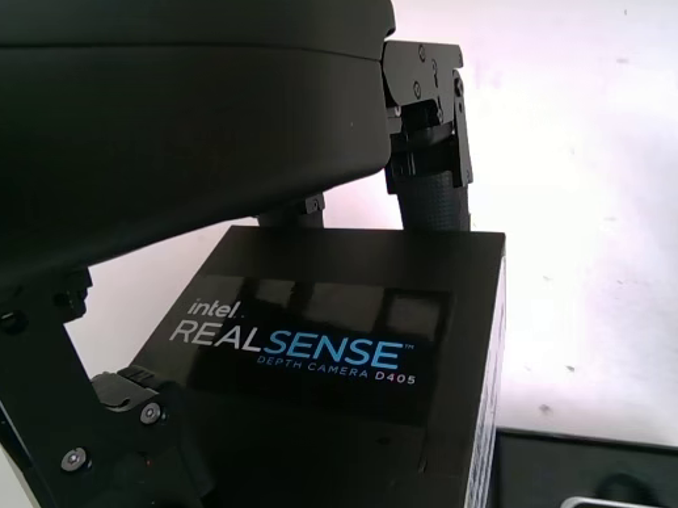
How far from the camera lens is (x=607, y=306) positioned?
25.4 cm

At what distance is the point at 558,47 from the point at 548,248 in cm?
15.9

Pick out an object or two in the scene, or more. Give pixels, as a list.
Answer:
- box (542, 488)

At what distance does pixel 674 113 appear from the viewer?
0.32m

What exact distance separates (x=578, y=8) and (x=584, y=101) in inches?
3.50

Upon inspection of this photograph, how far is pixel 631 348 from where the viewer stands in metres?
0.24

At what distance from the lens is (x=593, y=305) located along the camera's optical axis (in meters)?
0.26

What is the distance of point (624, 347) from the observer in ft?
0.78

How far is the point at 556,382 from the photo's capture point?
0.773 feet

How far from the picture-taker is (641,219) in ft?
0.92

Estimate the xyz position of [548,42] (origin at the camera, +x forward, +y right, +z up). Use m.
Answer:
(0.353, 0.143, 0.144)

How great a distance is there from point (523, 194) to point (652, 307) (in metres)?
0.09

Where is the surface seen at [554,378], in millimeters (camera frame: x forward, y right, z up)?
(237, 101, -58)

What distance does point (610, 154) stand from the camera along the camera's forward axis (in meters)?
0.31

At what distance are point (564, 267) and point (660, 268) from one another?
4.6 cm

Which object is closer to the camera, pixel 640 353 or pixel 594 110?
pixel 640 353
